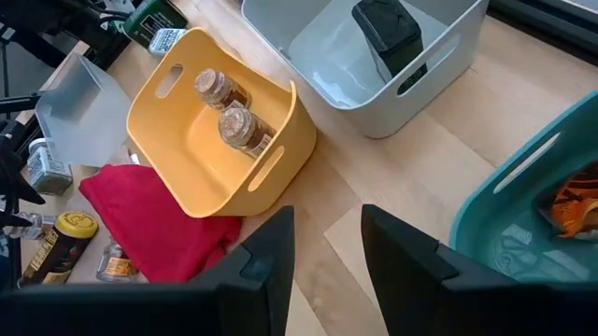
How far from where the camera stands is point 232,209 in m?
0.261

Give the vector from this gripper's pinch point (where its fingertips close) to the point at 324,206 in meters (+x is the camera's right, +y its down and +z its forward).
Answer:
(0.015, 0.019, 0.179)

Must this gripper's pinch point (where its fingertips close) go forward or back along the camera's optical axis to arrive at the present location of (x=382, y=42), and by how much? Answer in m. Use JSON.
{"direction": "forward", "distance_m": 0.102}

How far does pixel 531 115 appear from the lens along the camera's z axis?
23.0 cm

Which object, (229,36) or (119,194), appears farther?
(229,36)

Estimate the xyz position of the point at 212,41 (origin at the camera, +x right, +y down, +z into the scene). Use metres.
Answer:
(-0.097, -0.143, 0.344)

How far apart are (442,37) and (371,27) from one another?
5.0cm

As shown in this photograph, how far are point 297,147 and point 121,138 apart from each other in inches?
13.97

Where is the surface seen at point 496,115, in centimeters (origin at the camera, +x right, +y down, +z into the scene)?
(16.0, -4.2, 24.2)

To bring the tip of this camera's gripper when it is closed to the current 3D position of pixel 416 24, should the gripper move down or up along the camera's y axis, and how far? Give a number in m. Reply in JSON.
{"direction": "up", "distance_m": 0.115}

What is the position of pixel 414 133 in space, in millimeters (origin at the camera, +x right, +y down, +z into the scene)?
(104, -31, 270)

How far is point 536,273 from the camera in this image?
0.198 metres

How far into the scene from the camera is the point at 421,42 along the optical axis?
0.685ft

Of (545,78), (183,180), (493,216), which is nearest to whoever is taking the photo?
(493,216)

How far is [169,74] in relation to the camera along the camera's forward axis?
37.0 centimetres

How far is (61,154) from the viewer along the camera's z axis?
0.463 m

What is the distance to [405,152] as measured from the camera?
0.881ft

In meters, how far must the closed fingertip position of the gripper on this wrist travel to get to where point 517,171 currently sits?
0.133

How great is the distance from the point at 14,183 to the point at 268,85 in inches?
14.31

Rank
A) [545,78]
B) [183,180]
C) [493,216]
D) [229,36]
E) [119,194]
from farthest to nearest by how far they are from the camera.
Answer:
[229,36], [119,194], [183,180], [545,78], [493,216]

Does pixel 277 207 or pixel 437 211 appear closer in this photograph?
pixel 437 211

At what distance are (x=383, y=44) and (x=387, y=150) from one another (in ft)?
0.325

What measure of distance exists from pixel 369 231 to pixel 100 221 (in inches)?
18.58

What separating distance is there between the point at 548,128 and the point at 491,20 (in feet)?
0.532

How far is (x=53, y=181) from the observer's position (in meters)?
0.506

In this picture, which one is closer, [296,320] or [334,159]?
[296,320]

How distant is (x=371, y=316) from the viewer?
0.786 feet
